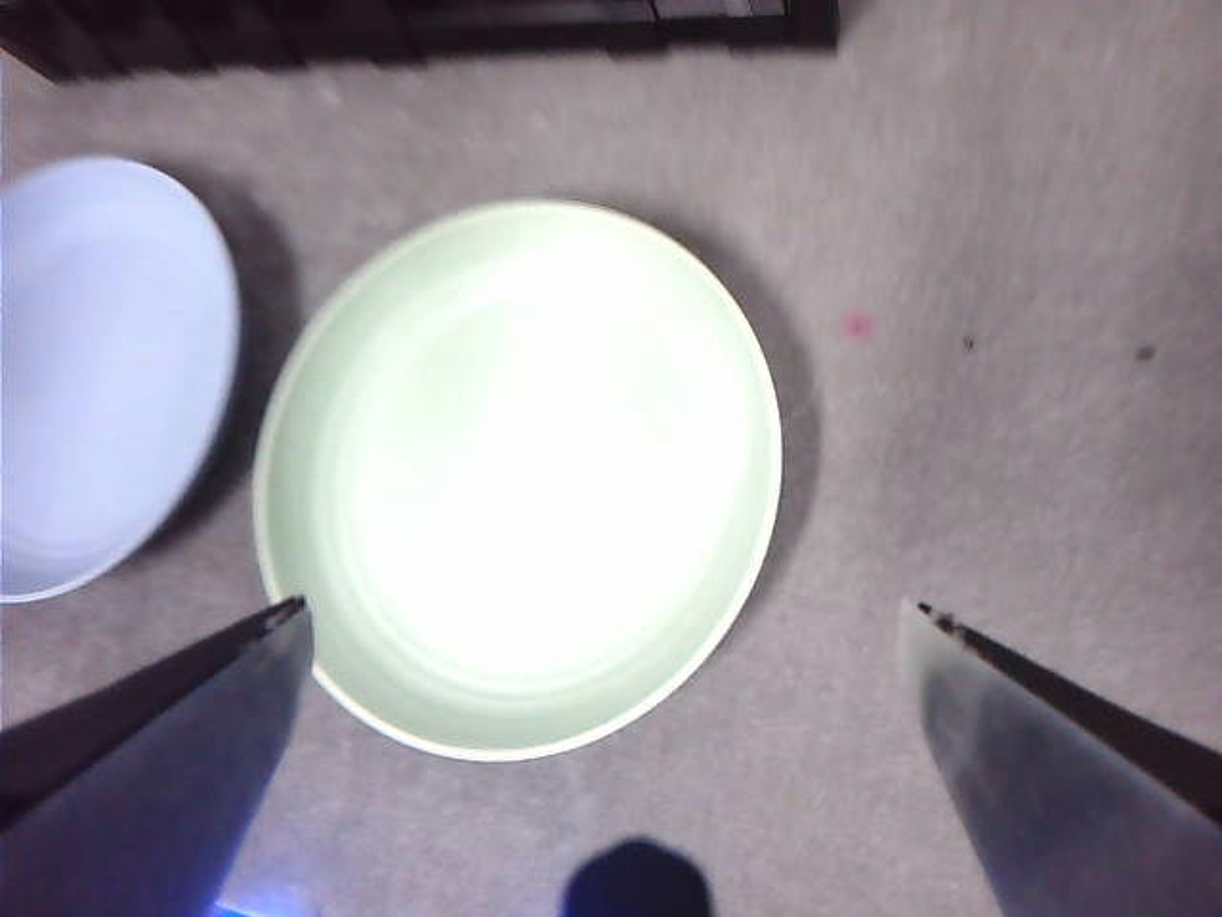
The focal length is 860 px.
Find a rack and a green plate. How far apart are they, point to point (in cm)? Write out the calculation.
Rack: at (421, 29), depth ≈ 36.6 cm
Green plate: at (518, 476), depth ≈ 33.0 cm
Difference in the image plane ≈ 19.4 cm
Depth difference = 36.6 - 33.0 = 3.6 cm
Distance = √(difference in the image plane² + depth difference²) = √(19.4² + 3.6²) = 19.7 cm
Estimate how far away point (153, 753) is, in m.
0.089
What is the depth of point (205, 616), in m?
0.357
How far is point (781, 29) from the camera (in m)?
0.325
